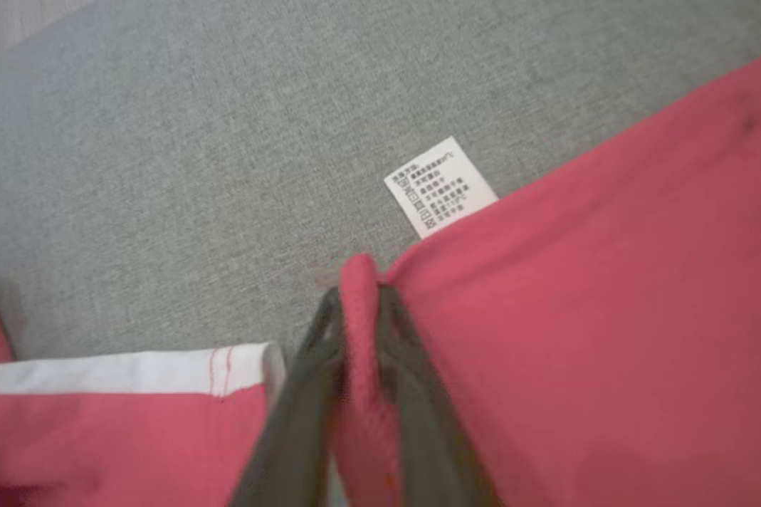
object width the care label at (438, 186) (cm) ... 2.6
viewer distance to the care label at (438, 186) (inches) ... 4.3
